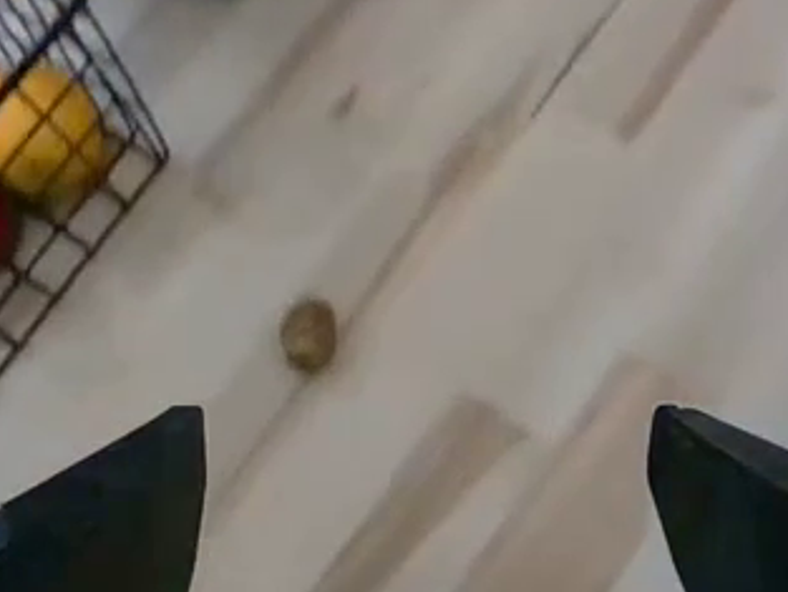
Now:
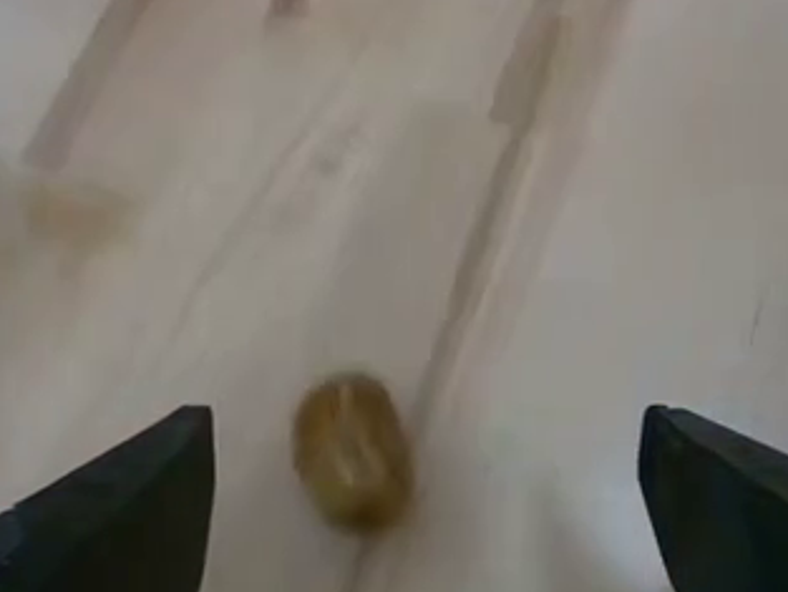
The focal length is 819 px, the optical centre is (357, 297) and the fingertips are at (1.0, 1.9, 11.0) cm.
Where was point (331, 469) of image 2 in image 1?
[292, 342]
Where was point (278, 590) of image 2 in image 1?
[257, 392]
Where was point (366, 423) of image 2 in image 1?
[313, 322]
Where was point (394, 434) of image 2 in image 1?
[326, 331]
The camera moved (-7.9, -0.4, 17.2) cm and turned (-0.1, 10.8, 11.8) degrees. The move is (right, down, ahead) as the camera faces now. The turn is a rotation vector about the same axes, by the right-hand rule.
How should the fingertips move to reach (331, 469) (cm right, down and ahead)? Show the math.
Same point in image 1: (292, 342)
Lens distortion: small
Corrected for the turn = (292, 342) rotated by (0.1, -10.8, -11.8) degrees = (144, 371)
Disparity in x = 144 - 331 = -187 px
Pixels from centre = 144 - 357 = -213 px
Depth = (focal length · move right - pixels from centre · move ahead) / disparity = (819 · (-7.9) - (-213) · 17.2) / (-187) = (-6470.1 - (-3663.6)) / (-187) = -2806.5 / (-187) = 15.0 cm
Right of the camera = (x - centre x) · depth / focal length = (331 - 357) · 15.0 / 819 = -0.5 cm
Down from the camera = (y - centre y) · depth / focal length = (469 - 297) · 15.0 / 819 = 3.2 cm
Offset = (right, down, depth) - fingertips = (-0.5, 3.2, 15.0) - (1.0, 1.9, 11.0) = (-1.5, 1.3, 4.0) cm
Would closing now pinch that exact spot? no
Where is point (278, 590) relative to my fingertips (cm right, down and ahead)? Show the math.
Same point in image 1: (257, 392)
Lens distortion: small
Corrected for the turn = (257, 392) rotated by (0.1, -10.8, -11.8) degrees = (119, 430)
Disparity in y = 430 - 590 = -160 px
Pixels from centre = 430 - 297 = 133 px
Depth = (focal length · move down - pixels from centre · move ahead) / disparity = (819 · (-0.4) - 133 · 17.2) / (-160) = (-327.6 - 2287.6) / (-160) = -2615.2 / (-160) = 16.3 cm
Right of the camera = (x - centre x) · depth / focal length = (278 - 357) · 16.3 / 819 = -1.6 cm
Down from the camera = (y - centre y) · depth / focal length = (590 - 297) · 16.3 / 819 = 5.8 cm
Offset = (right, down, depth) - fingertips = (-1.6, 5.8, 16.3) - (1.0, 1.9, 11.0) = (-2.6, 3.9, 5.3) cm
Would closing now pinch that exact spot? no
